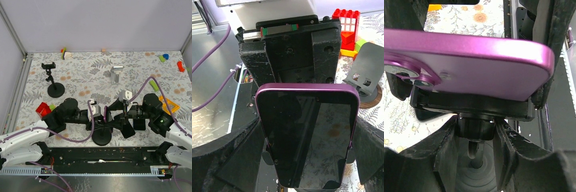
(1) depth of the phone seen at x=309, y=136
(in centimeters) A rough figure will do. Answer in JSON.
Solution: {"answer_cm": 13}
(2) Compare the depth of the point at x=294, y=85 and the point at x=324, y=168; which is closer to the camera? Answer in JSON.
Solution: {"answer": "point at x=294, y=85"}
(3) Which object lies further away from the lens, the point at x=237, y=182 or the point at x=299, y=48? Answer in JSON.
Solution: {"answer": "point at x=299, y=48"}
(4) Straight-line distance, the phone seen at x=309, y=136 to the point at x=294, y=85, in centimeters? A rough figure will do. Answer in JSON.
Solution: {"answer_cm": 4}
(5) How much deeper does the point at x=199, y=113 sit in the image than the point at x=285, y=8, in centimeters? A rough figure will do. Answer in JSON.
Solution: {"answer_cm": 36}
(6) What's the range from the camera to the point at x=352, y=142, in centimeters? A rough figure will do. Answer in JSON.
Solution: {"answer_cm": 13}
(7) What is the Euclidean distance between the point at x=324, y=168 and the point at x=299, y=48, in centimeters? A rough figure will do. Answer in JSON.
Solution: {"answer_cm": 10}
